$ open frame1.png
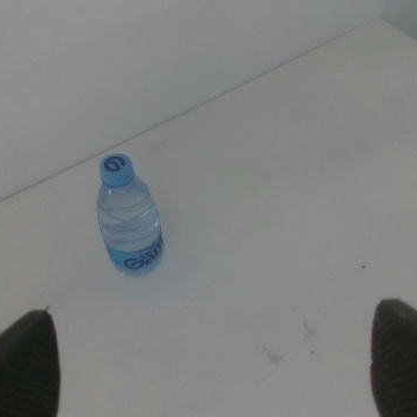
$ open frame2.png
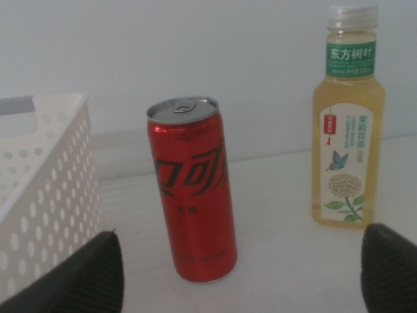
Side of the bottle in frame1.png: left.
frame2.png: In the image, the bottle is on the right.
